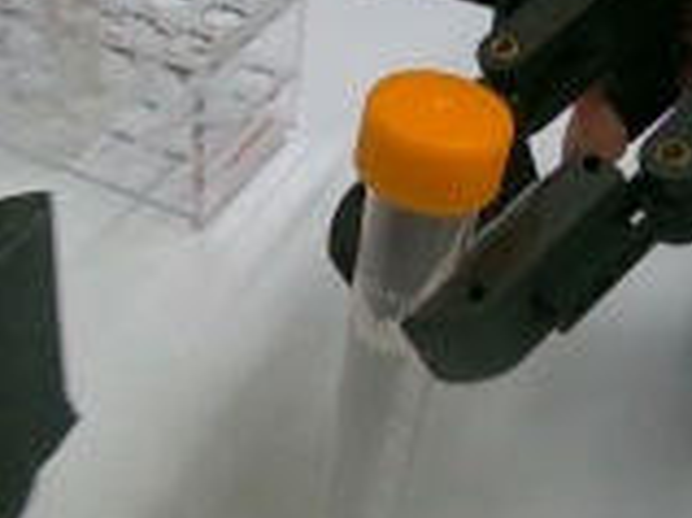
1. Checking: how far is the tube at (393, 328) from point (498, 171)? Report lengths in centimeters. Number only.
3.3
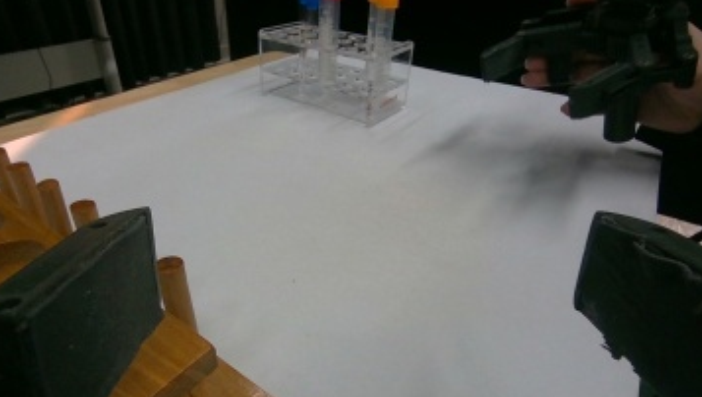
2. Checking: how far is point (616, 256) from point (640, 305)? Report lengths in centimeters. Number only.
0.9
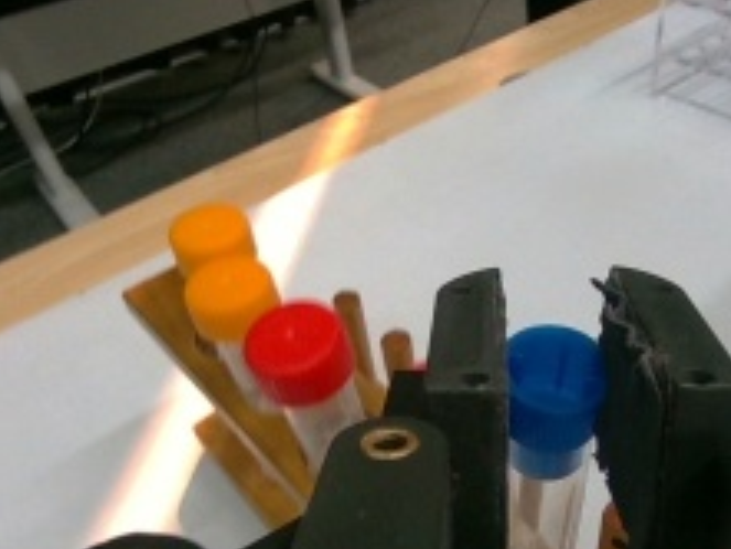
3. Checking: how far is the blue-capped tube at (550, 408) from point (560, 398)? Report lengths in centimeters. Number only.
0.2
